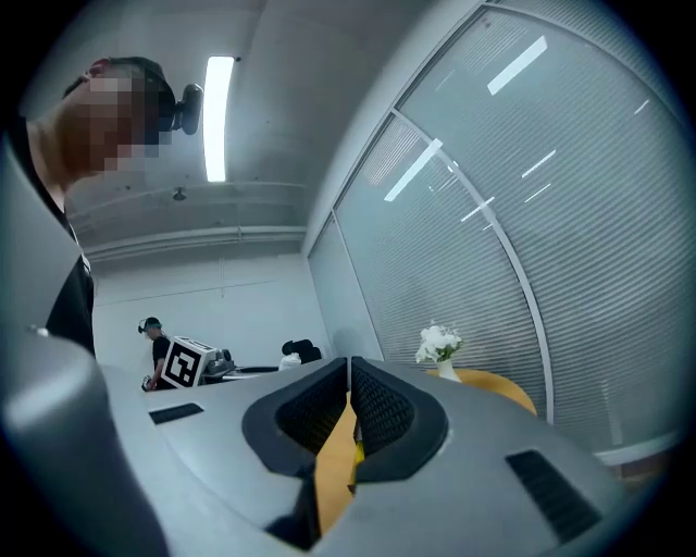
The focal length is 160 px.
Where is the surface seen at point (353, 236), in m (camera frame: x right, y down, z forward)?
(0.046, -0.359, 1.448)

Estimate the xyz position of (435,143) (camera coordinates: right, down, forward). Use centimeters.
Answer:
(47.2, -72.8, 68.8)

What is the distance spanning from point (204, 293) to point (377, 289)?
2354 mm

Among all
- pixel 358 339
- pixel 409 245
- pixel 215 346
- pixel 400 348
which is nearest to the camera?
pixel 409 245

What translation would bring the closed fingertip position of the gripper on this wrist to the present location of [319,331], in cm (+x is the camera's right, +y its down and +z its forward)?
(-42.2, 73.7, 218.5)

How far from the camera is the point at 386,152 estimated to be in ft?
3.271

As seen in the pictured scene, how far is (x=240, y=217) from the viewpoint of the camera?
2250 mm

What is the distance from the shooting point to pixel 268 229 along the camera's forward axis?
6.968ft

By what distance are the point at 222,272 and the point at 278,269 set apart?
868 mm

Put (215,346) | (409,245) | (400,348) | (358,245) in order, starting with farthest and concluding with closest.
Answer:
(215,346) > (358,245) > (400,348) > (409,245)

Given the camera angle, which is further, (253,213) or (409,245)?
(253,213)

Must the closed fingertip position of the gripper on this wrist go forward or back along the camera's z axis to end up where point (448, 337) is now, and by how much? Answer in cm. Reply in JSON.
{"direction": "forward", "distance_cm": 34.5}

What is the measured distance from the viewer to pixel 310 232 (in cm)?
225.0

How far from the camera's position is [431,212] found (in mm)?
815

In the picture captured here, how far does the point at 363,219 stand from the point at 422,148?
0.676 meters

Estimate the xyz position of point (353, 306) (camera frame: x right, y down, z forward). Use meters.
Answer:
(0.049, 0.284, 1.561)

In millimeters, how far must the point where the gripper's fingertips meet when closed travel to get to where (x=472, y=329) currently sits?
875

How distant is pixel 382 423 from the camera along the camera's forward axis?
6.5cm

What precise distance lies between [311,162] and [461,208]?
7.020 feet

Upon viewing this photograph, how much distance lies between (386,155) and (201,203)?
8.502 feet

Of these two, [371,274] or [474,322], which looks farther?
[371,274]

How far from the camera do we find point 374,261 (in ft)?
4.123

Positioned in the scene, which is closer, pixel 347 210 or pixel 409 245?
pixel 409 245

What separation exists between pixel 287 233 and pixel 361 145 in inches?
64.05

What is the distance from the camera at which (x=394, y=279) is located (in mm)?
1108

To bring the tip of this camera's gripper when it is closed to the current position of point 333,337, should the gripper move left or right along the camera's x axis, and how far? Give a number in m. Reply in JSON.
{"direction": "left", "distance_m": 0.197}

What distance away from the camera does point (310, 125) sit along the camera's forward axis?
5.552ft
